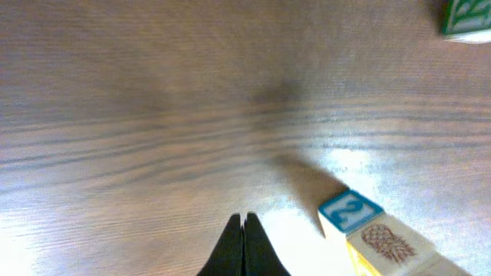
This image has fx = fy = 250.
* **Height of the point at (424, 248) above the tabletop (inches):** 2
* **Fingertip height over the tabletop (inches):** 2
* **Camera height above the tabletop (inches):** 5
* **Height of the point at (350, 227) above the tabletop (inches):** 1
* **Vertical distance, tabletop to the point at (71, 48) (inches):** 0
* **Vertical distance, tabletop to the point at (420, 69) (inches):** 0
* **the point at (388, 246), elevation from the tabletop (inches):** 2
